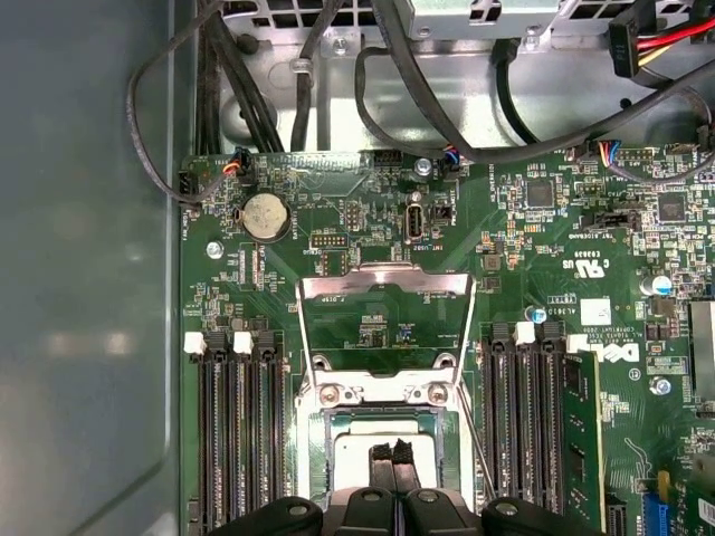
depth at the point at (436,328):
7.7 inches
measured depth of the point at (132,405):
6.5 inches
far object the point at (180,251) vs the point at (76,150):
the point at (180,251)
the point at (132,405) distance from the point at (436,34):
6.4 inches
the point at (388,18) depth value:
5.1 inches
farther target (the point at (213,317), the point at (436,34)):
the point at (213,317)
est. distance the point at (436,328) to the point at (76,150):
5.9 inches
